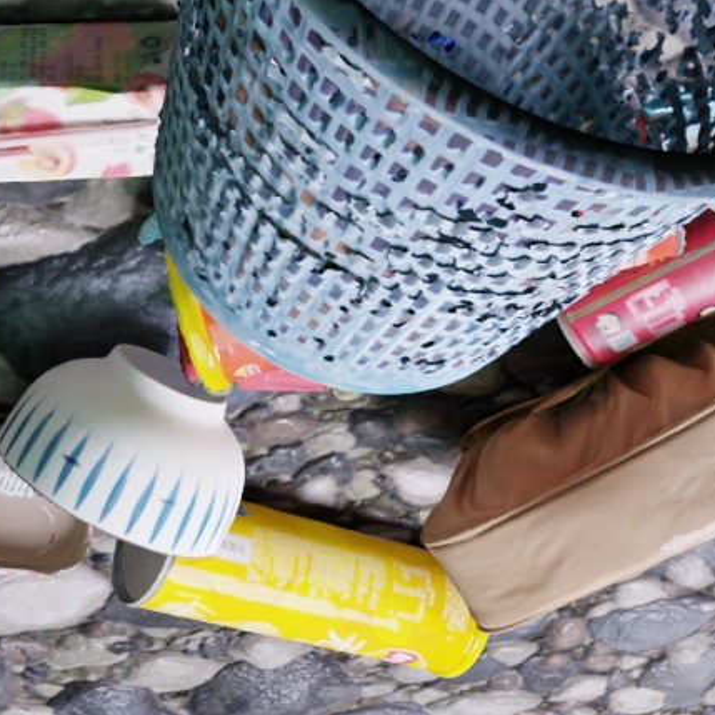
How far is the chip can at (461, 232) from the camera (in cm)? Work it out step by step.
Edge pixels: (157, 138), (703, 206)
True size parallel to the image plane: about 24.0 cm
Size in pixels = sqrt((703 - 157)^2 + (206 - 138)^2) = 550 px
Focal length: about 1530 px
Distance from the camera = focal length * true size / size in pixels = 1530 * 24.0 / 550 = 66.8 cm
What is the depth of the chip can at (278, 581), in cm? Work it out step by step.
Edge pixels: (115, 552), (488, 637)
True size parallel to the image plane: about 21.4 cm
Size in pixels = sqrt((488 - 115)^2 + (637 - 552)^2) = 383 px
Distance from the camera = focal length * true size / size in pixels = 1530 * 21.4 / 383 = 85.5 cm
